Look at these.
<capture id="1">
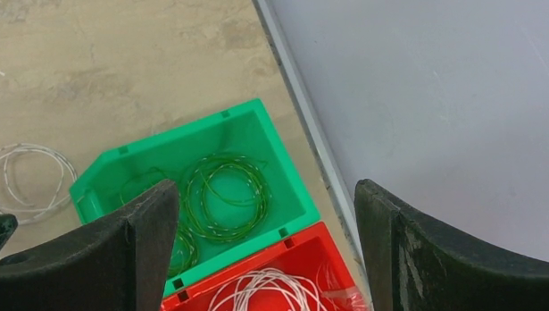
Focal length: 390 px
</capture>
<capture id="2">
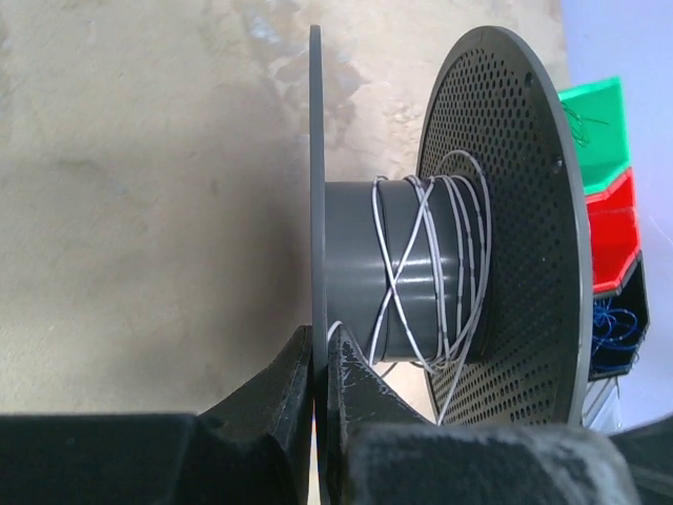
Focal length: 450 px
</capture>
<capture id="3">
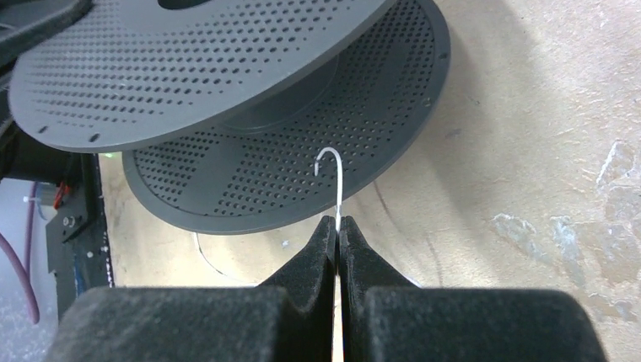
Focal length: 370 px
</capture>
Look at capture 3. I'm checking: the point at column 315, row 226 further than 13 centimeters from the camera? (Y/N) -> Y
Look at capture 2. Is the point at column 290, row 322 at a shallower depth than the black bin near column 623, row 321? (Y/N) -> Y
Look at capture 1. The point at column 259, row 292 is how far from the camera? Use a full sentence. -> The point at column 259, row 292 lies at roughly 36.2 centimeters from the camera.
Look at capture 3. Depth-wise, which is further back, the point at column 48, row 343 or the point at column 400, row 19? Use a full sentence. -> Measured from the camera, the farther of the point at column 48, row 343 and the point at column 400, row 19 is the point at column 48, row 343.
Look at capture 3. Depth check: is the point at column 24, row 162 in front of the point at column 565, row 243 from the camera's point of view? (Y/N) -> N
